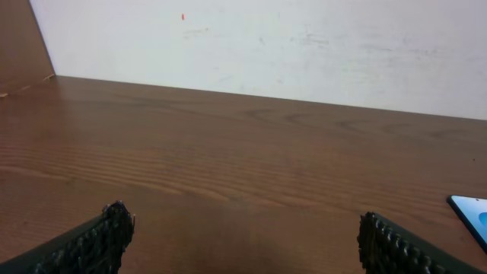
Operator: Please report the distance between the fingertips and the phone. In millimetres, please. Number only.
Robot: 389
